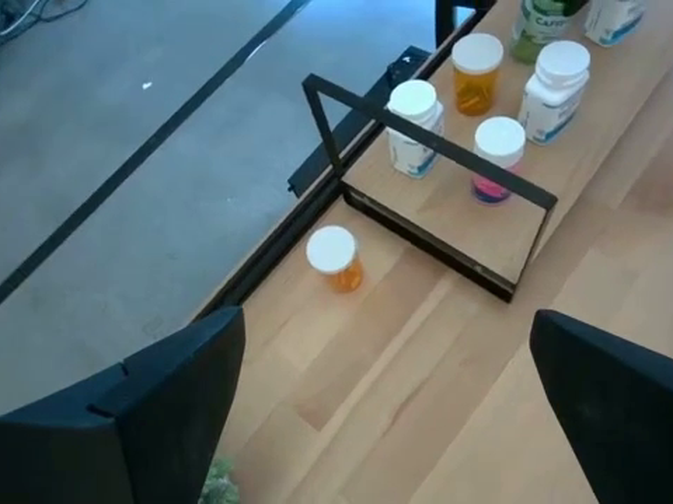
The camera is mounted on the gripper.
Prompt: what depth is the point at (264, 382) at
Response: 434 mm

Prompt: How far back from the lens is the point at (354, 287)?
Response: 452 mm

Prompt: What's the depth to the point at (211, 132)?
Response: 1764 mm

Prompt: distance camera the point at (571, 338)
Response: 89 mm

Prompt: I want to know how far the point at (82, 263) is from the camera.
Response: 1634 mm

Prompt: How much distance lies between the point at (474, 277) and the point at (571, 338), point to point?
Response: 346 mm

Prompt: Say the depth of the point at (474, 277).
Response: 425 mm

